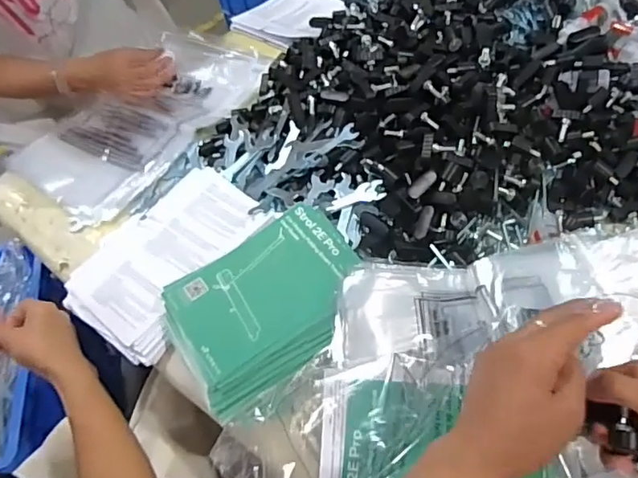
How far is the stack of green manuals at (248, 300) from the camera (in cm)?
54.7
